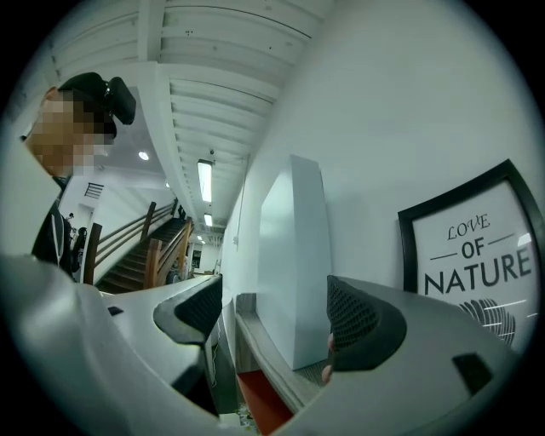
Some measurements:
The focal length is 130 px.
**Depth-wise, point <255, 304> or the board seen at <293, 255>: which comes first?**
It looks like the board seen at <293, 255> is nearer.

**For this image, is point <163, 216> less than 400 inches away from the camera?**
Yes

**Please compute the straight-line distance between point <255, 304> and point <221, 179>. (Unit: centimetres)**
Around 238.3 centimetres, point to point.

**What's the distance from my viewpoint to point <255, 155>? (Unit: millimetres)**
About 1243 millimetres from the camera.

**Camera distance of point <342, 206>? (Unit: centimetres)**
It's about 22.3 centimetres away.

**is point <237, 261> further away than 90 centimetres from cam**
Yes

